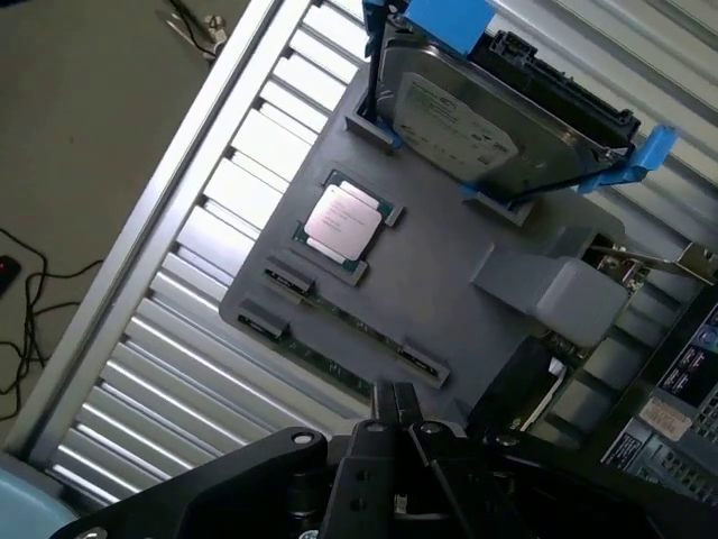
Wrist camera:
[request] The surface at (256,423) and the surface at (27,392): which is further from the camera?
[reply] the surface at (27,392)
[request] What's the 3D distance the surface at (121,396) to the surface at (251,270), in mm?
[reply] approximately 145 mm
[request] Estimate the camera's range to the surface at (221,55). In mm, please.
[reply] approximately 304 mm
[request] How much distance separates the camera from the surface at (81,66), in mm?
[reply] approximately 1125 mm
